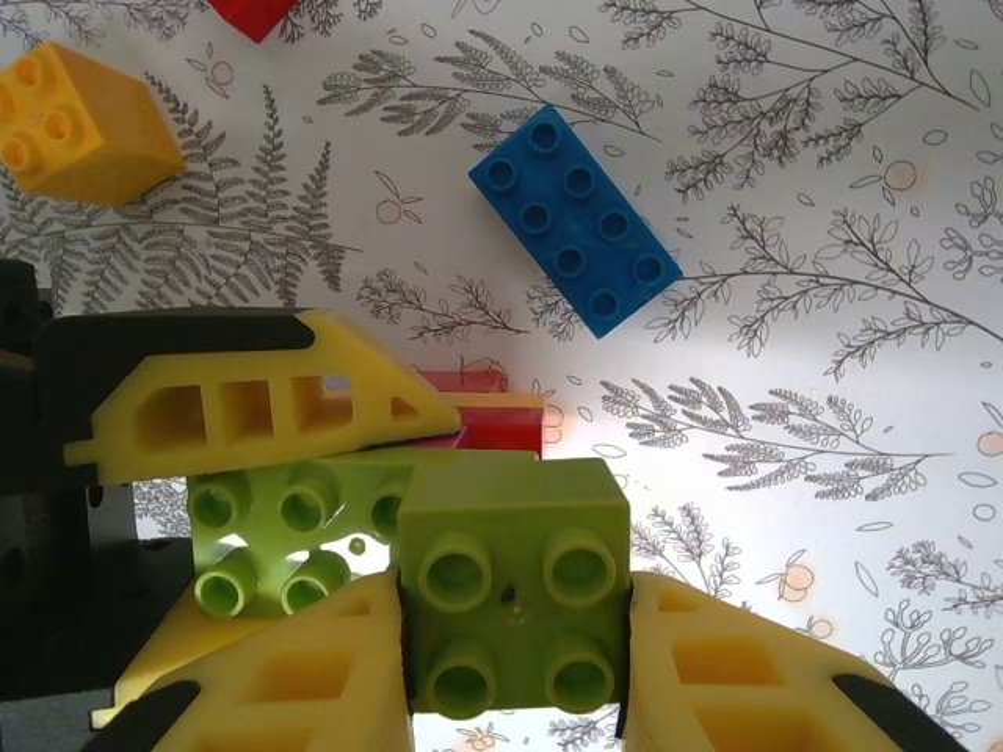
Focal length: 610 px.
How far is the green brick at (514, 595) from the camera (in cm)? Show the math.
Real span ~ 3.4 cm
Endpoints: (514, 464), (514, 707)
Span in pixels = 707 - 464 = 243 px
Distance from the camera = focal length * real span / span in pixels = 610 * 3.4 / 243 = 8.5 cm
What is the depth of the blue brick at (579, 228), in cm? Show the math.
Real span ~ 6.2 cm
Endpoints: (508, 138), (641, 306)
Span in pixels = sqrt((641 - 508)**2 + (306 - 138)**2) = 214 px
Distance from the camera = focal length * real span / span in pixels = 610 * 6.2 / 214 = 17.7 cm
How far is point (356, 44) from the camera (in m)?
0.20
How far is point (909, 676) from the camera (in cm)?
20.6
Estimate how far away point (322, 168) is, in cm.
20.5
